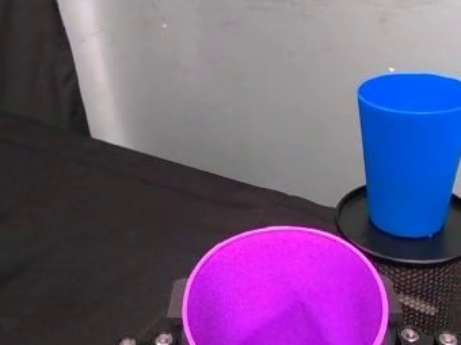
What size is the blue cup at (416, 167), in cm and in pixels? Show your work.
Physical size ≈ 10.0 cm
Opposite edges: (416, 73), (416, 237)
Size in pixels = 237 - 73 = 164 px
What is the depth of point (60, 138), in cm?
67.3
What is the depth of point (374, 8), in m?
0.708
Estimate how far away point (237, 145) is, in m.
0.936
